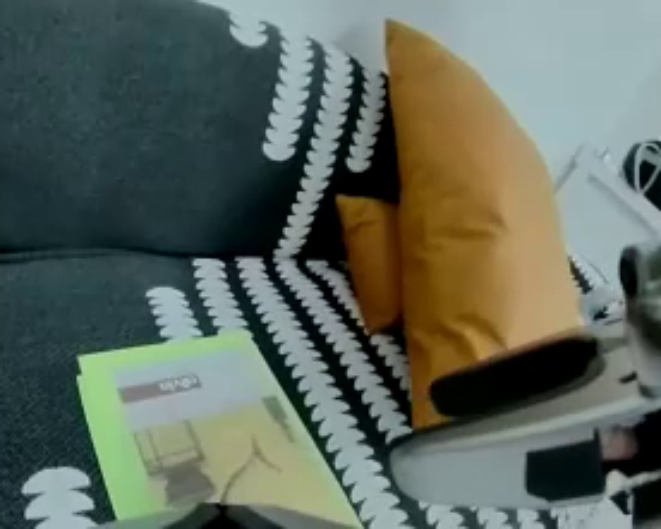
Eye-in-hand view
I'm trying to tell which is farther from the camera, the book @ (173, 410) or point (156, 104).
Point (156, 104).
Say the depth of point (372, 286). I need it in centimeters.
49.5 cm.
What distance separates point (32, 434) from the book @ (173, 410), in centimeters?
10.7 cm.
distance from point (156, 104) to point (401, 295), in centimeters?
36.3 cm.
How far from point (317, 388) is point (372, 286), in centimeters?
17.9 cm.
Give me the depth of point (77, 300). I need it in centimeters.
29.4 cm.
